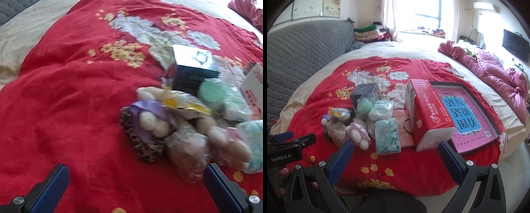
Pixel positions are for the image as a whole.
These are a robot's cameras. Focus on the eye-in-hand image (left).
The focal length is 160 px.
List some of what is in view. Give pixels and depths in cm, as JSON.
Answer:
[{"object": "red blanket", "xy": [65, 118], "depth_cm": 21.5}]

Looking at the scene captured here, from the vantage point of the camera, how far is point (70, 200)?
14.6 cm

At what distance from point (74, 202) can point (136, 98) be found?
0.172 m

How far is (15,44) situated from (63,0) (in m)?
0.383

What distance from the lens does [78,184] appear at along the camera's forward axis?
0.158 m

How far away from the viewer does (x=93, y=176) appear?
0.166 metres

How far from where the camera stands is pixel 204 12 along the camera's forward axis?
663 mm

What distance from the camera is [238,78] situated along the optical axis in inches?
13.07

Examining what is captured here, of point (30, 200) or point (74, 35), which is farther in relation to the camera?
point (74, 35)

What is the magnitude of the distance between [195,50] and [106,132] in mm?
211

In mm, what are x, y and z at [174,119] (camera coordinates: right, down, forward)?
(49, 15, 182)

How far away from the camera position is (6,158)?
0.162m

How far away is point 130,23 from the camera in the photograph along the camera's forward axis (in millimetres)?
439

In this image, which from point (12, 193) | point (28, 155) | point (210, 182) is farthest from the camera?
point (28, 155)

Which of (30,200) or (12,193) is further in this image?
(12,193)

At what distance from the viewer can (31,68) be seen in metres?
0.277

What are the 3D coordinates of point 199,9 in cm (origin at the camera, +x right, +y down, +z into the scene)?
(34.3, -50.8, 68.0)

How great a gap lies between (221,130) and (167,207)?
112 millimetres
